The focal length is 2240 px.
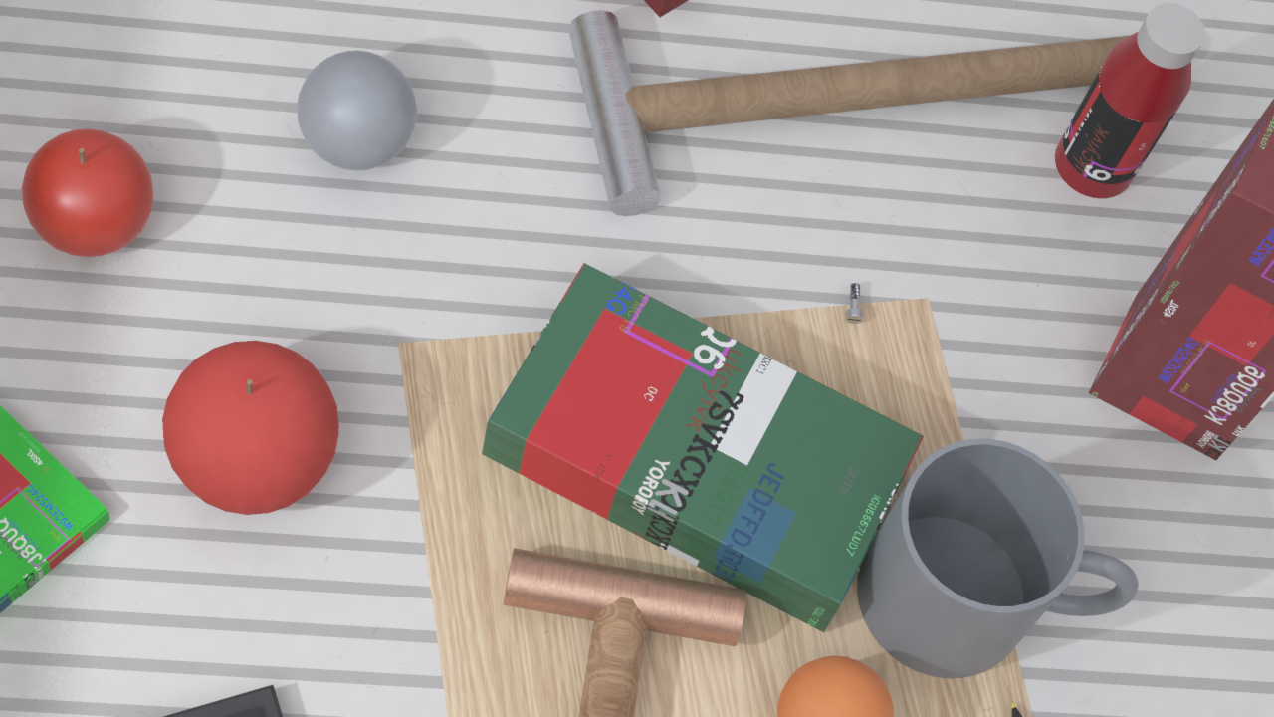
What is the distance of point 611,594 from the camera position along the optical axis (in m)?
1.031

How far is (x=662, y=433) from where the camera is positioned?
1.057m

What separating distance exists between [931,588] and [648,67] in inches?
13.88

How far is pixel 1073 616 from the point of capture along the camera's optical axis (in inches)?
42.76

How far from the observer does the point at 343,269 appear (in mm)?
1118

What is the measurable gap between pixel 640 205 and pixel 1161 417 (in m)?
0.284

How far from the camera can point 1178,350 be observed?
1076mm

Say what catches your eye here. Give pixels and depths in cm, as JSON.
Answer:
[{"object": "hammer", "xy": [788, 94], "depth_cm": 117.3}, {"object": "bolt", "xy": [854, 309], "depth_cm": 113.6}]

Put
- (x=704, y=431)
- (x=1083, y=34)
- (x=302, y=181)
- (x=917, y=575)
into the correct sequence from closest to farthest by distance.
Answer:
1. (x=917, y=575)
2. (x=704, y=431)
3. (x=302, y=181)
4. (x=1083, y=34)

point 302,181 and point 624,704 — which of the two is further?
point 302,181

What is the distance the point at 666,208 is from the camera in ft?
3.803

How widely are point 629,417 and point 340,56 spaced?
234 millimetres

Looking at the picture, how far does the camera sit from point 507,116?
1171 mm

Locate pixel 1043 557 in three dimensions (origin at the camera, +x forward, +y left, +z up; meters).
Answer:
(1.053, -0.191, -0.093)

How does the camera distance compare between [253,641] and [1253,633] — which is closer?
[253,641]

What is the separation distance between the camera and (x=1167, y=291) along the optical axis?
3.423 ft

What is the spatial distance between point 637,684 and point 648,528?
79mm

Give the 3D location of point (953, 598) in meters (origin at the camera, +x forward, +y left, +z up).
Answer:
(0.984, -0.139, -0.105)
